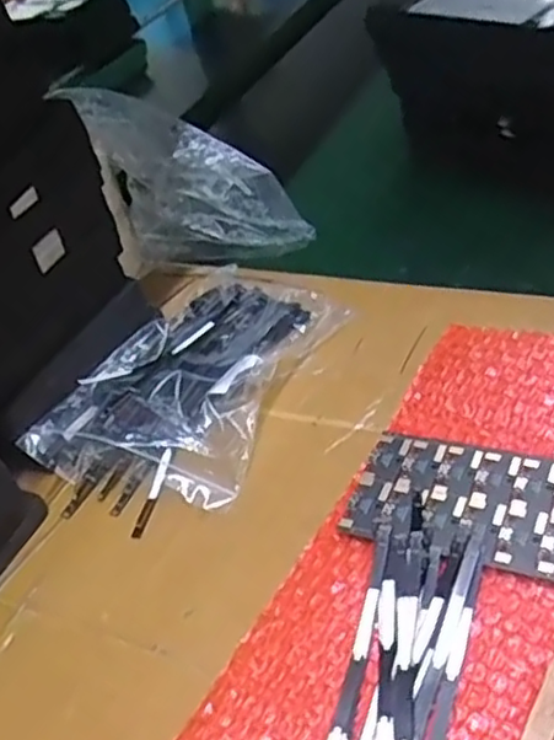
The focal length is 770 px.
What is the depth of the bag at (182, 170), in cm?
63.4
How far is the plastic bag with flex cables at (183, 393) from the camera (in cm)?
54.6
